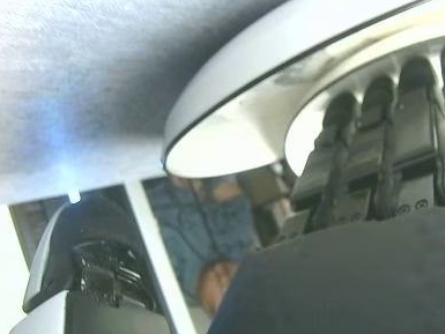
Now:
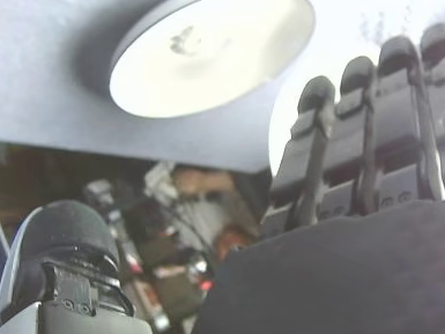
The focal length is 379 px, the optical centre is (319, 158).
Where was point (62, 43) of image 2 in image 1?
[74, 108]
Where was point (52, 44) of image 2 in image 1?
[55, 114]
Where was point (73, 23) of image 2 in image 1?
[70, 83]
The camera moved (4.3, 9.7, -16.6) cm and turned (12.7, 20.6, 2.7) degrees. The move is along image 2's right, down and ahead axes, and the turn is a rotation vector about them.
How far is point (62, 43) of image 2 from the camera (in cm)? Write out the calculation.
Same point in image 1: (74, 108)
Lens distortion: small
Corrected for the turn = (74, 108) rotated by (-12.7, -20.6, -2.7) degrees = (-193, 211)
Parallax in x = -193 - 62 = -255 px
Pixels from centre = -193 - 319 = -512 px
Depth = (focal length * move right - pixels from centre * move ahead) / parallax = (379 * 4.3 - (-512) * (-16.6)) / (-255) = (1629.7 - 8499.2) / (-255) = -6869.5 / (-255) = 26.9 cm
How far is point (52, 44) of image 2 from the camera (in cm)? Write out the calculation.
Same point in image 1: (55, 114)
Lens distortion: small
Corrected for the turn = (55, 114) rotated by (-12.7, -20.6, -2.7) degrees = (-233, 221)
Parallax in x = -233 - 52 = -285 px
Pixels from centre = -233 - 319 = -552 px
Depth = (focal length * move right - pixels from centre * move ahead) / parallax = (379 * 4.3 - (-552) * (-16.6)) / (-285) = (1629.7 - 9163.2) / (-285) = -7533.5 / (-285) = 26.4 cm
